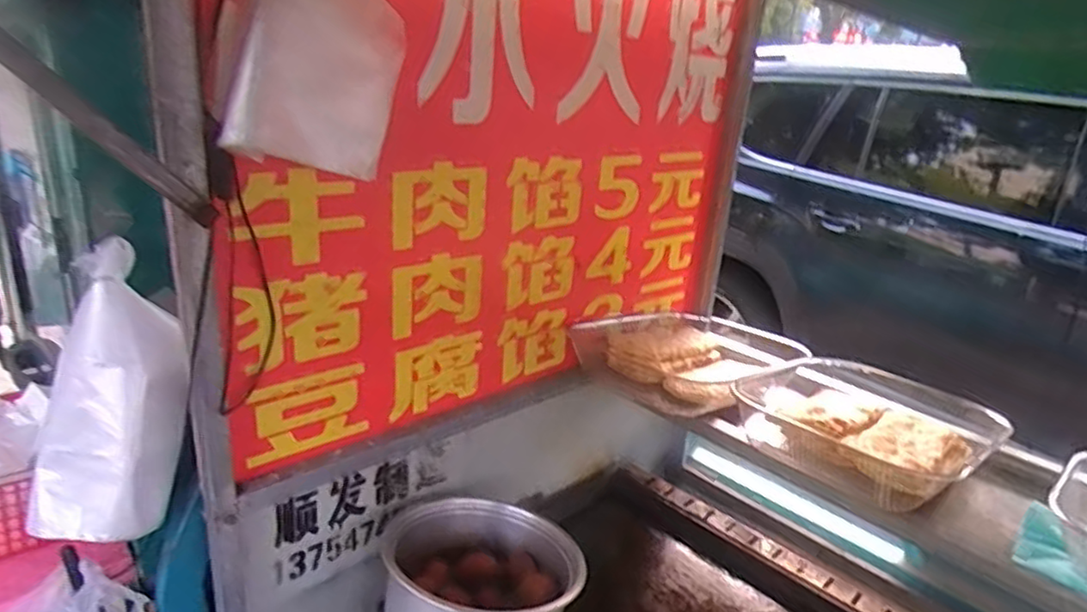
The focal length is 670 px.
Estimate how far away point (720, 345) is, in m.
1.033
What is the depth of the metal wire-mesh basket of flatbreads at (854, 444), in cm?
90.9
